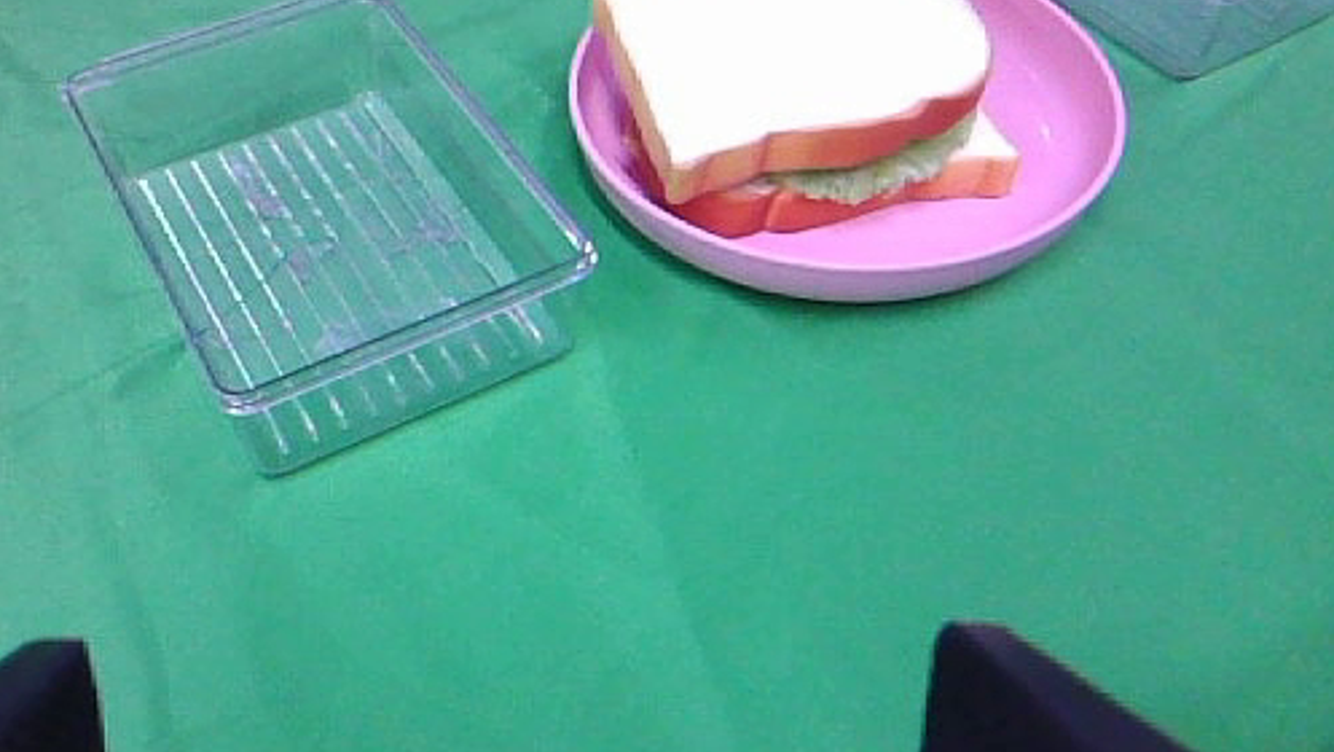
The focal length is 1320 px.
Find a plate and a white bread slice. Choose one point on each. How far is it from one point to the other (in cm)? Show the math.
Plate: pixel (1053, 92), depth ~ 53.8 cm
White bread slice: pixel (801, 60), depth ~ 49.1 cm
Difference across the image ~ 11.2 cm
Depth difference = 53.8 - 49.1 = 4.7 cm
Straight-line distance = sqrt(difference across the image**2 + depth difference**2) = sqrt(11.2**2 + 4.7**2) = 12.1 cm
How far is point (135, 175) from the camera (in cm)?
54.5
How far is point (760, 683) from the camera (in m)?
0.39
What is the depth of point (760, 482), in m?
0.43
